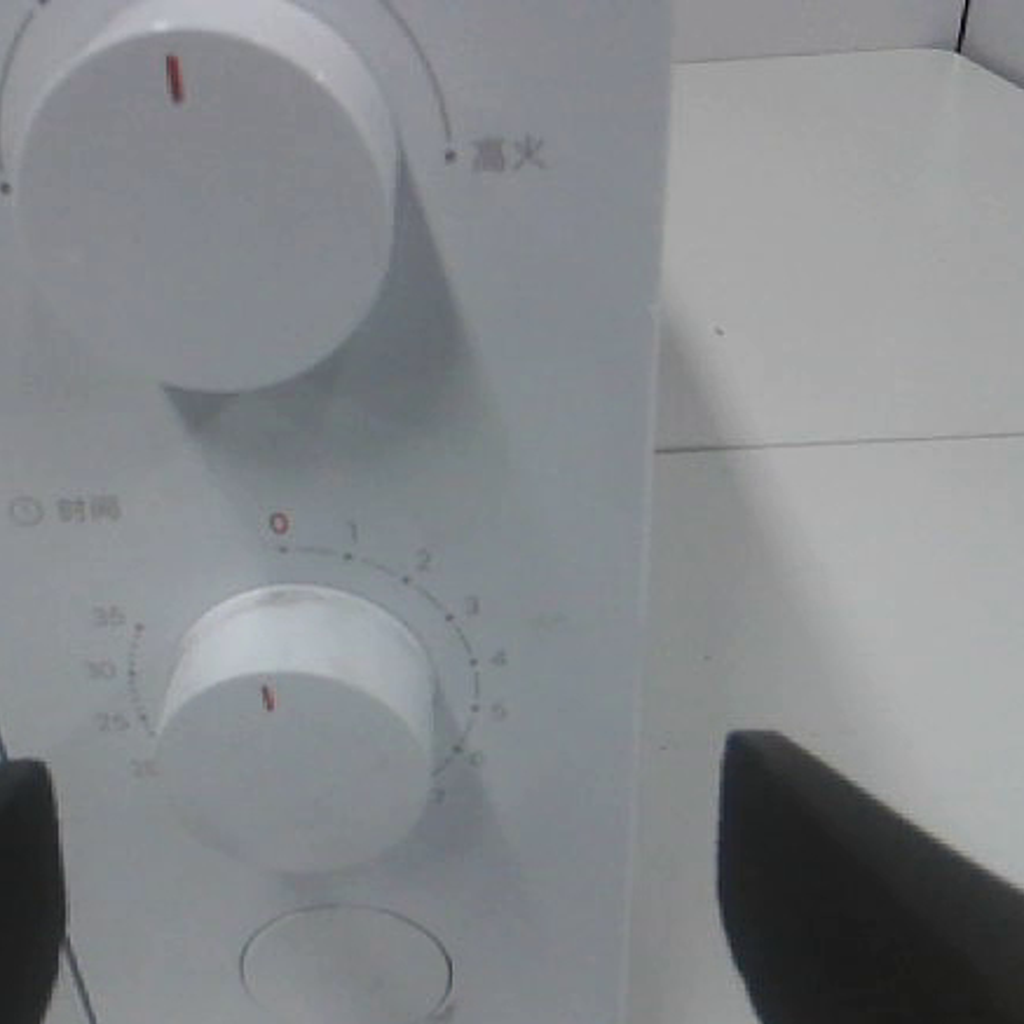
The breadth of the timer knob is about 3 centimeters.
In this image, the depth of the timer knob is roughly 14 centimeters.
